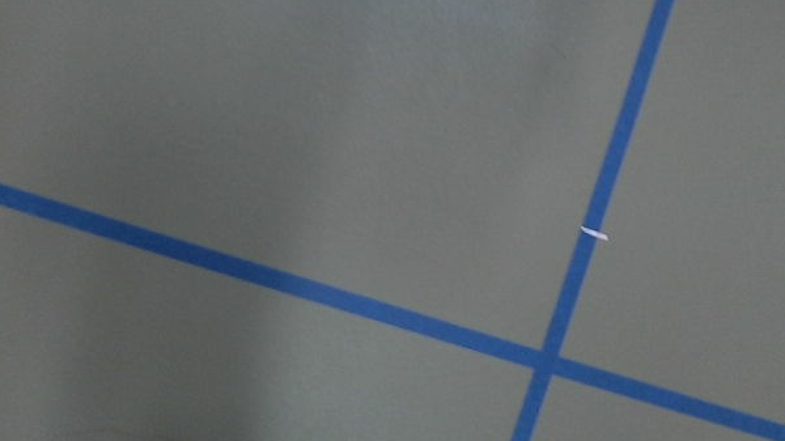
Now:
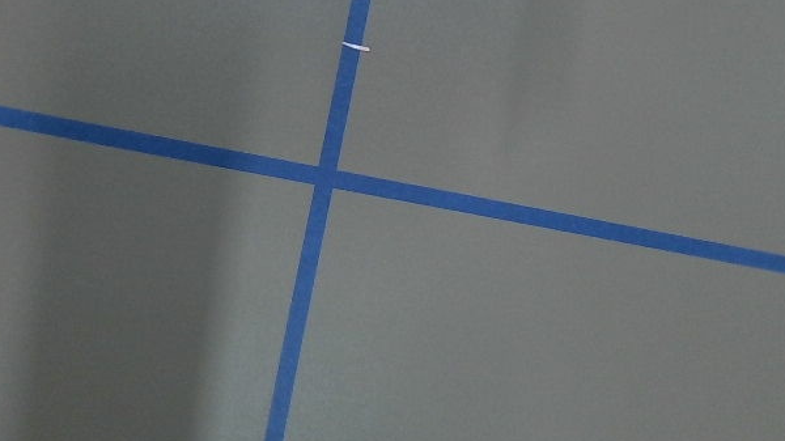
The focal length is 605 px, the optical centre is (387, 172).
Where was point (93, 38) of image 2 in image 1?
[339, 196]
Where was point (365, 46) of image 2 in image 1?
[603, 234]
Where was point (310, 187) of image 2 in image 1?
[530, 371]
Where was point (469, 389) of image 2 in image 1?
out of view
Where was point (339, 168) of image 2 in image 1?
[561, 354]
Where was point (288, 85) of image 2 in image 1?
[522, 265]
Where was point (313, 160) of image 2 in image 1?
[537, 344]
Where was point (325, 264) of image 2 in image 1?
out of view
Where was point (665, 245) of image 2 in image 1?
out of view
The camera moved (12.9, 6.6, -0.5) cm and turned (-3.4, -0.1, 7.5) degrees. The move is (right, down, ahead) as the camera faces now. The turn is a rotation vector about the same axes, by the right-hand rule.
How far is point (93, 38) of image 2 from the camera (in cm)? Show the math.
In image 1: (339, 196)
Lens distortion: small
With the camera's turn undone = (339, 196) rotated by (3.4, 0.1, -7.5) degrees = (341, 166)
Shift in x = 341 - 93 = 248 px
Pixels from centre = 341 - 387 = -46 px
Depth = (focal length × move right - pixels from centre × move ahead) / shift = (605 × 12.9 - (-46) × (-0.5)) / 248 = (7804.5 - 23) / 248 = 7781.5 / 248 = 31.4 cm
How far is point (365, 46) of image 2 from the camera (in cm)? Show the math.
In image 1: (603, 234)
Lens distortion: small
With the camera's turn undone = (603, 234) rotated by (3.4, 0.1, -7.5) degrees = (607, 169)
Shift in x = 607 - 365 = 242 px
Pixels from centre = 607 - 387 = 220 px
Depth = (focal length × move right - pixels from centre × move ahead) / shift = (605 × 12.9 - 220 × (-0.5)) / 242 = (7804.5 - (-110)) / 242 = 7914.5 / 242 = 32.7 cm
